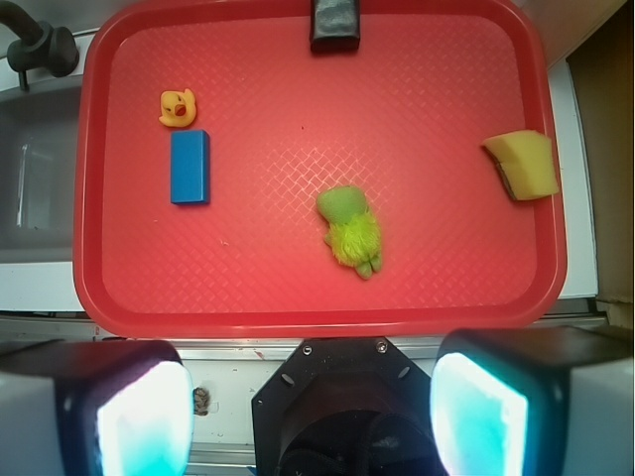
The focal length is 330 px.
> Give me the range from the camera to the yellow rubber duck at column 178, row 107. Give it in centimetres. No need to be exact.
27 cm
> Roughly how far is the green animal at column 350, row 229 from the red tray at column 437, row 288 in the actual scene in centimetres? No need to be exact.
9 cm
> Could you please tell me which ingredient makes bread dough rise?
Yeast
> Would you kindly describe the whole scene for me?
A red tray holds a handful of small objects, spread out with plenty of empty space between them. It sits beside a sink with a dark tap, and parts of a gripper with bright glowing areas show along the bottom of the view.
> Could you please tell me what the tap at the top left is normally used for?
Running water into the sink
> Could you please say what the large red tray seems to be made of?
It seems to be made of plastic.
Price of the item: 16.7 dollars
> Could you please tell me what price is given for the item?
16.7 dollars
